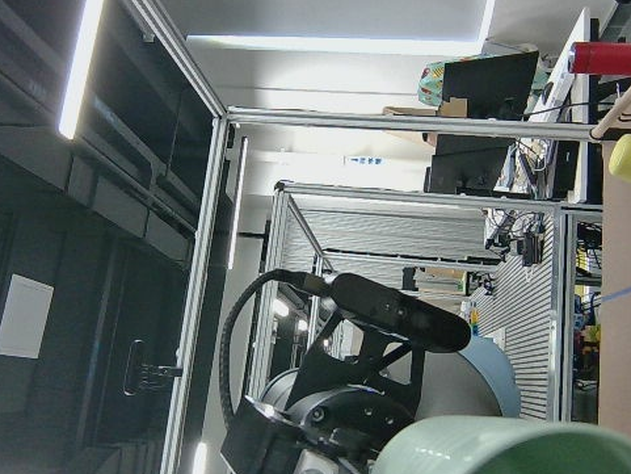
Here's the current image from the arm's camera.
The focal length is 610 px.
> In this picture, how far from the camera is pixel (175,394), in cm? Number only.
135.9
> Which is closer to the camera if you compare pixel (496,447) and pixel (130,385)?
pixel (496,447)
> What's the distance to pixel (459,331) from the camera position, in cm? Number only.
35.7
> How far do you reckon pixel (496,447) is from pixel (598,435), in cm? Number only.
4.6
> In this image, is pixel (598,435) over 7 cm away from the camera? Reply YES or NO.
YES.
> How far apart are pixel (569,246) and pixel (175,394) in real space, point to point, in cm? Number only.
132.1
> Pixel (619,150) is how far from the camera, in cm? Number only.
79.3
